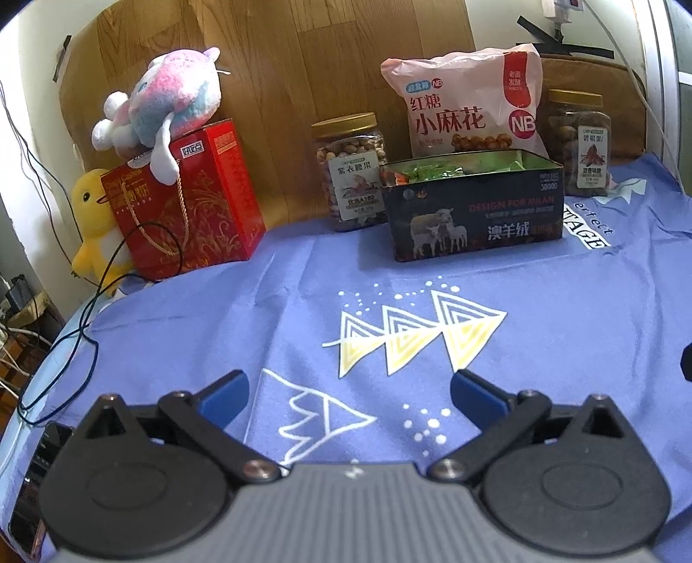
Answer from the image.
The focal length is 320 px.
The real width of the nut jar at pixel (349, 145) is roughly 0.077 m.
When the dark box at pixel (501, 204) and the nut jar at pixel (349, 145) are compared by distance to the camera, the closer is the dark box.
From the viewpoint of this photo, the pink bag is 0.348 m away.
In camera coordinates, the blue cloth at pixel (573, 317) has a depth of 0.214 m.
